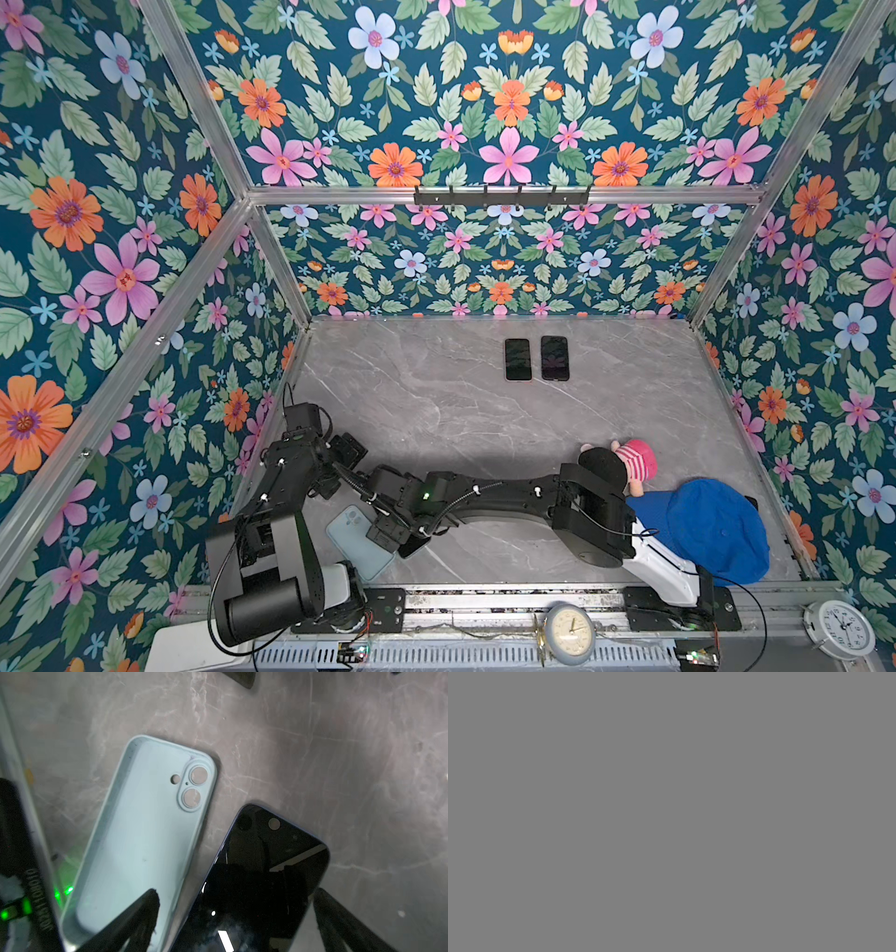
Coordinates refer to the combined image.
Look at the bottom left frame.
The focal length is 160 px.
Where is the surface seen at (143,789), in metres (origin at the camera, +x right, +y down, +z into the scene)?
(-0.071, -0.014, 0.123)

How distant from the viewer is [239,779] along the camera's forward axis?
0.12 metres

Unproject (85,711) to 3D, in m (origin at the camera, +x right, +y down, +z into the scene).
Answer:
(-0.123, -0.075, 0.131)

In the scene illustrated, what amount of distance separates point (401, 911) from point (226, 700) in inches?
7.86

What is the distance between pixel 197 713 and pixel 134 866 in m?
0.12

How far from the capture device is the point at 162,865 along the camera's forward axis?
117mm

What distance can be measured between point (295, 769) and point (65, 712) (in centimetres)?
19.5

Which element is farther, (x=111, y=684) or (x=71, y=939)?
(x=111, y=684)

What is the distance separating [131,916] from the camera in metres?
0.07

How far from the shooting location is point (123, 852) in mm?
119

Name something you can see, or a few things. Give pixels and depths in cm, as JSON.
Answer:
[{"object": "dark phone", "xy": [262, 877], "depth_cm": 11.4}, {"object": "light blue phone case", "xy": [145, 841], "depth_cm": 11.9}]

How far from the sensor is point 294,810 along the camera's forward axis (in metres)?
0.12

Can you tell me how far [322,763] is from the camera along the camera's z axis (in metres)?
0.12

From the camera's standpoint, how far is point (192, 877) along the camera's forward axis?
0.382 feet

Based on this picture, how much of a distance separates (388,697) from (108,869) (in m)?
0.26

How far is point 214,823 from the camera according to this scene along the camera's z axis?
120 mm
